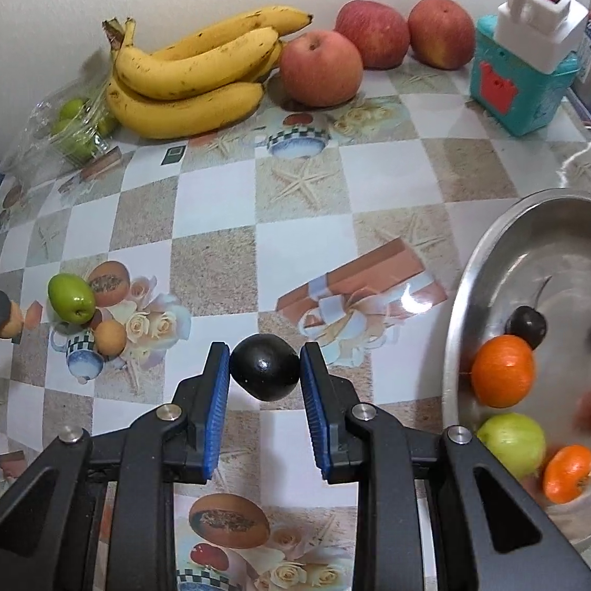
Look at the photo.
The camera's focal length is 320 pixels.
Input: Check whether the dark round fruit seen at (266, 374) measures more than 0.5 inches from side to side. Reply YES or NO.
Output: YES
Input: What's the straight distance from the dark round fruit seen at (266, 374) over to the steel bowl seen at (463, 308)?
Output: The distance separating the dark round fruit seen at (266, 374) and the steel bowl is roughly 4.1 inches.
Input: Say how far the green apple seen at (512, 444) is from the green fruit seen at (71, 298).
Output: The distance of the green apple from the green fruit seen at (71, 298) is about 11.6 inches.
